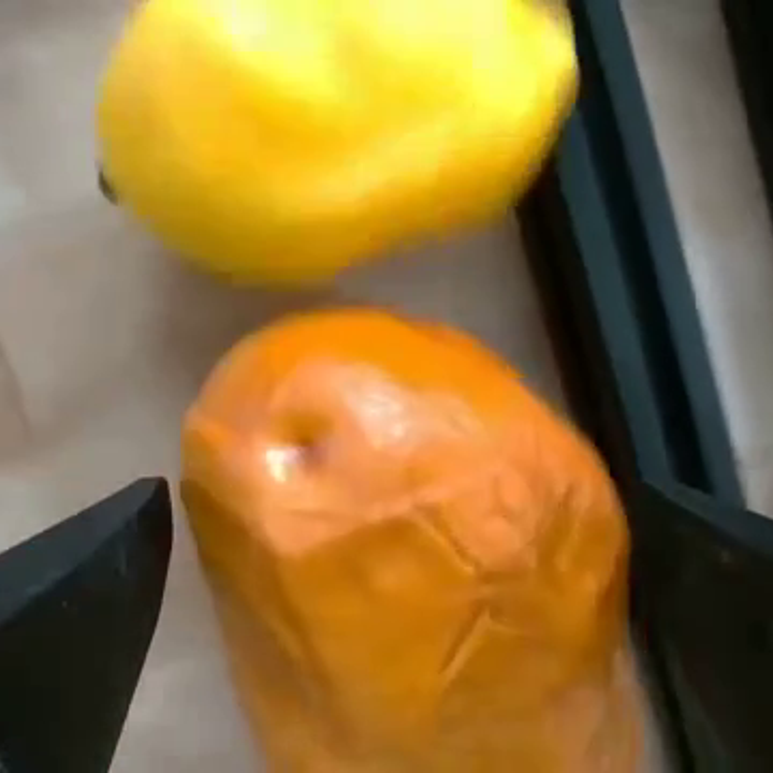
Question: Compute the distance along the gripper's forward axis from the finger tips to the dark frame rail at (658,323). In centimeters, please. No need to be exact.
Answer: ~3 cm

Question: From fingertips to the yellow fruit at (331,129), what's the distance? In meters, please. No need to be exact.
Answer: ~0.06 m

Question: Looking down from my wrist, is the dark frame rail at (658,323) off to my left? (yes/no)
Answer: no

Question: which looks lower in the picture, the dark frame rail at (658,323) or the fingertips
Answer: the fingertips

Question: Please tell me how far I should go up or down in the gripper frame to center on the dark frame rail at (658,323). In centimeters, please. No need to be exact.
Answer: 2 cm up

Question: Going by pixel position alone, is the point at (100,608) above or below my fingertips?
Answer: below

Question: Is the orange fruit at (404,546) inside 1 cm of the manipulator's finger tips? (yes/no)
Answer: no

